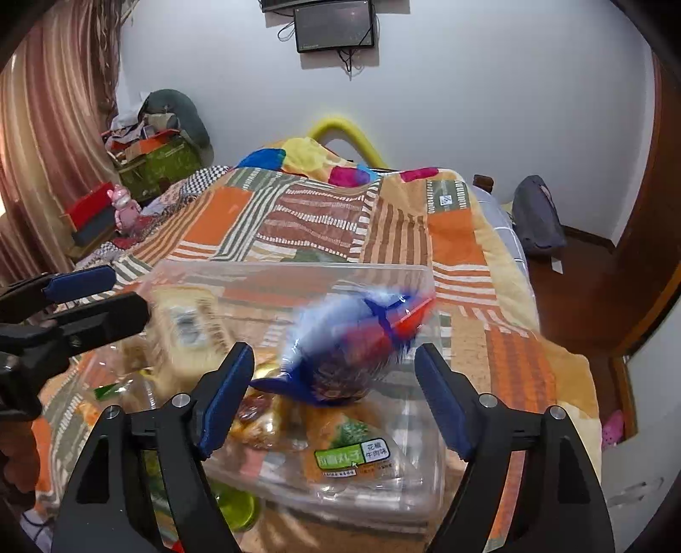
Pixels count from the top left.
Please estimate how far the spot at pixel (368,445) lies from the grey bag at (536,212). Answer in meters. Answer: 1.458 m
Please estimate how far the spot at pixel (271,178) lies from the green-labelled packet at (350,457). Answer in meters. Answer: 0.643 m
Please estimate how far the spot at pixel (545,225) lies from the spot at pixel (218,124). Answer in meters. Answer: 1.980 m
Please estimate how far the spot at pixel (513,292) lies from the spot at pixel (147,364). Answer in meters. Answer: 0.451 m
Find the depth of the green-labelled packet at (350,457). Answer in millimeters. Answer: 109 mm
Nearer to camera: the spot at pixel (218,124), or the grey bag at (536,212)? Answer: the grey bag at (536,212)
